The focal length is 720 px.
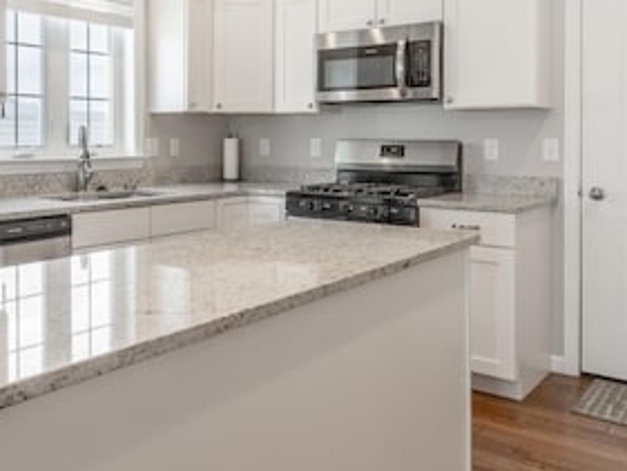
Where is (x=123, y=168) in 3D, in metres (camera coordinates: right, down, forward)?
(-1.16, -0.41, 4.23)

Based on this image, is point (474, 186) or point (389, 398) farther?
point (474, 186)

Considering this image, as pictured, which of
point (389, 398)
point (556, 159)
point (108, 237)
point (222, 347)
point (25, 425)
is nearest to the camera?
point (25, 425)

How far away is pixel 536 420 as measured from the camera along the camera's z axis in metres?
3.39

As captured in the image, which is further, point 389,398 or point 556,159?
point 556,159

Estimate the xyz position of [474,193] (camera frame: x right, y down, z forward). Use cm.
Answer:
(87, -25, 415)

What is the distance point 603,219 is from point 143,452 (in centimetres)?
322

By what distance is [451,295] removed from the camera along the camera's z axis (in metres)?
2.30

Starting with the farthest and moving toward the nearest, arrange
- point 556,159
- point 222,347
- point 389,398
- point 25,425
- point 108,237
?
point 556,159, point 108,237, point 389,398, point 222,347, point 25,425

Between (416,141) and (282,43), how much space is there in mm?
1017

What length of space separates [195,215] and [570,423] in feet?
6.67

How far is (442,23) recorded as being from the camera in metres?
3.85

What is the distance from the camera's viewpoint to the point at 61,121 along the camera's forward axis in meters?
3.85

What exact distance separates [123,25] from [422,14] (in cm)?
177

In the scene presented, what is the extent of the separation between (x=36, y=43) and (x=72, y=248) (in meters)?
1.31

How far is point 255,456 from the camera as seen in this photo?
146cm

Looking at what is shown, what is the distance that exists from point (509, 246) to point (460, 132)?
921mm

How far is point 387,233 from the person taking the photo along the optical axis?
2329 mm

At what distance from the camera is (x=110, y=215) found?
332 centimetres

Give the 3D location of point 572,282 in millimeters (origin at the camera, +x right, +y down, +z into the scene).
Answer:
(1295, 222, 3965)

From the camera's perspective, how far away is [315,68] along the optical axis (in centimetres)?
426

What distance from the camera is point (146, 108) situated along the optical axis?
170 inches
